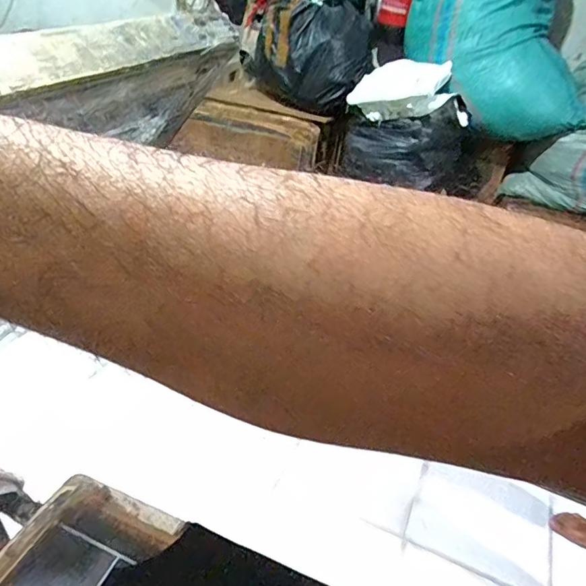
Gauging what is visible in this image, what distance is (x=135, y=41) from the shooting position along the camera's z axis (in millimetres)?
286

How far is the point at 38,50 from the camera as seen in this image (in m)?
0.233

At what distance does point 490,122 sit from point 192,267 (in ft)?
6.360

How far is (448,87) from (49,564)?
186.9 cm

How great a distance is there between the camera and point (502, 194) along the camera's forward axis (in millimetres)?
2015

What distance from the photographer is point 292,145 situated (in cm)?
168.1

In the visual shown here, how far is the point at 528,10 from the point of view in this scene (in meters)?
1.696

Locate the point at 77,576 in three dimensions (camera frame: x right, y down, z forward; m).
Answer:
(-0.244, 0.322, 0.540)

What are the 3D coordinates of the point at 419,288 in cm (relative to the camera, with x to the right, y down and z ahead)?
(3.0, -0.1, 11.3)

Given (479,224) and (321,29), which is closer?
(479,224)

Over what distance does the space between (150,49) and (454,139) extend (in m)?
1.636

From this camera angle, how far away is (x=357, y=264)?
0.113 metres

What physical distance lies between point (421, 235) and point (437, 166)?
1700 mm

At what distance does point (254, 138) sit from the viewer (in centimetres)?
170.2

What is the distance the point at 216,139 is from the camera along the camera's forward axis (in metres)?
1.740

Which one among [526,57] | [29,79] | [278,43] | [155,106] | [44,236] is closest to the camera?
[44,236]

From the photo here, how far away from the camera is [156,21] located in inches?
12.29

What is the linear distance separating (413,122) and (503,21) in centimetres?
53.8

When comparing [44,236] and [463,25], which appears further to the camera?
[463,25]

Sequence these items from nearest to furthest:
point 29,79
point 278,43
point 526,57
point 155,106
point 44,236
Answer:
1. point 44,236
2. point 29,79
3. point 155,106
4. point 526,57
5. point 278,43

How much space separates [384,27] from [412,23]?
221 mm

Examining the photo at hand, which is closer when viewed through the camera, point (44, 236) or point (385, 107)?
point (44, 236)

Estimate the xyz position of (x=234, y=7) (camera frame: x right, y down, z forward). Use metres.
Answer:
(-0.262, -1.282, 2.137)
